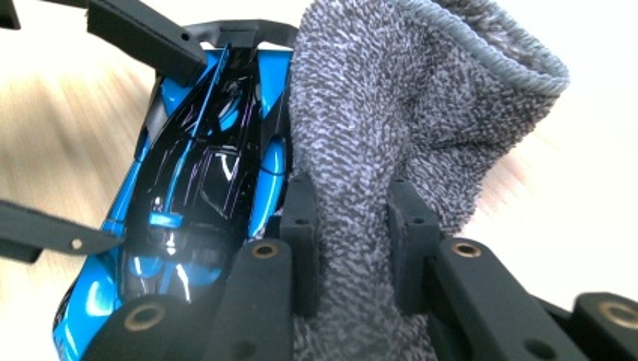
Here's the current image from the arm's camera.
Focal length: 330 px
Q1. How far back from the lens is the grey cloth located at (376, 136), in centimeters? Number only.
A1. 8.3

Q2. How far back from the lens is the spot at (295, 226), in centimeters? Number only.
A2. 6.6

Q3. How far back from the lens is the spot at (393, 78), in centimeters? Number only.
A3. 9.2

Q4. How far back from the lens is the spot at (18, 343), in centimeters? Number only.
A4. 12.6

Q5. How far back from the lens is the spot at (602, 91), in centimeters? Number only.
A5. 14.1

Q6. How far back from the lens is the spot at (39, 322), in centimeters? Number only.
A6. 12.8

